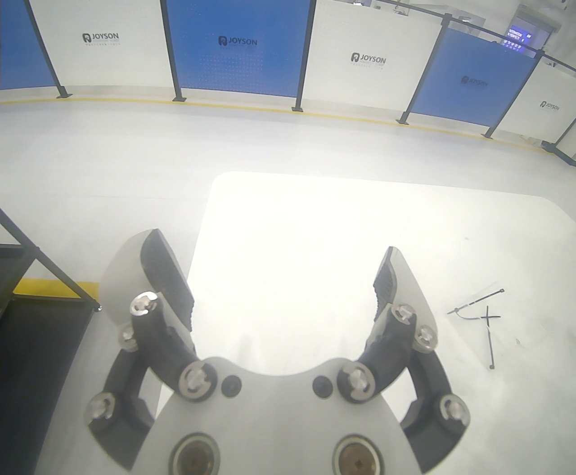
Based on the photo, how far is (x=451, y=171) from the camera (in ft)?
6.997

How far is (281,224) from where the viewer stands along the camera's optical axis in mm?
399

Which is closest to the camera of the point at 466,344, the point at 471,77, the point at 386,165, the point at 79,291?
the point at 466,344

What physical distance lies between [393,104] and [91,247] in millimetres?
3450

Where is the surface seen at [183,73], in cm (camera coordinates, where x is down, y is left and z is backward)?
(-187.5, 110.3, -237.3)

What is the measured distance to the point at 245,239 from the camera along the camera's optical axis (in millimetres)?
365

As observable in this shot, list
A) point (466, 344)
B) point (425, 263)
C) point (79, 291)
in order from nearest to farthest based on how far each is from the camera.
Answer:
point (466, 344)
point (425, 263)
point (79, 291)

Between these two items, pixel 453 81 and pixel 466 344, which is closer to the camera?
pixel 466 344

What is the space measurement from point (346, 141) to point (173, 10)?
217.3 cm

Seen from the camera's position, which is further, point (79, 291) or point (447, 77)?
point (447, 77)

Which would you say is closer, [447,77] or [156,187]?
[156,187]

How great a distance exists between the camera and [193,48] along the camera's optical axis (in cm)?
219.9

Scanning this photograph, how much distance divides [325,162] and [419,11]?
1.956 meters

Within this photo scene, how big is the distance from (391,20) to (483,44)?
1.174 m

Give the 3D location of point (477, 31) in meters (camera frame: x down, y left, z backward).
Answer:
(-2.310, -2.212, -2.074)

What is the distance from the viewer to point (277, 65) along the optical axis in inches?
93.01

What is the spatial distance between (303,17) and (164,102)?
5.860ft

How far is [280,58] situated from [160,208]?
7.081ft

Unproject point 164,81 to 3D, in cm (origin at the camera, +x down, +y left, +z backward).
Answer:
(-182.1, 134.9, -242.0)

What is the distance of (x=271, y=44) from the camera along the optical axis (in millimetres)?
2211

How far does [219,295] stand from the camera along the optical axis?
29.3 centimetres

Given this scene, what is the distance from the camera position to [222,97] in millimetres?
2593

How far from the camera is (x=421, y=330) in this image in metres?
0.081
